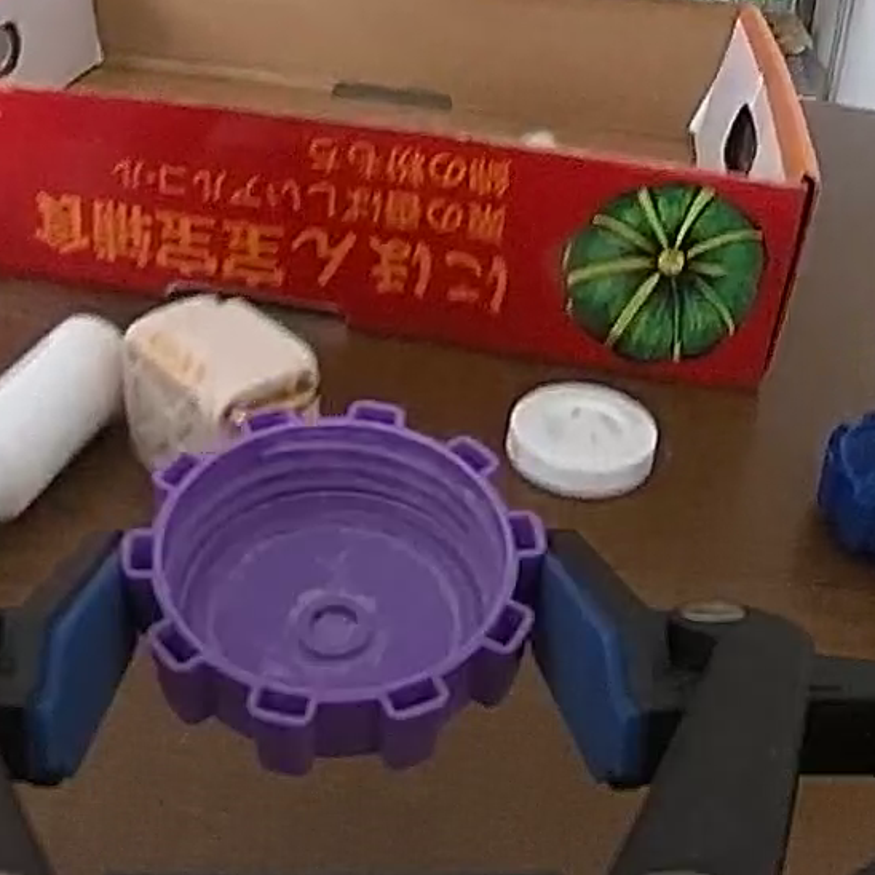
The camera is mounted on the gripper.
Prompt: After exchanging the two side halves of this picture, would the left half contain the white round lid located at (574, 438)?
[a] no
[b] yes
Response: b

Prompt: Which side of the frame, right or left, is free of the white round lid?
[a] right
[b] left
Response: b

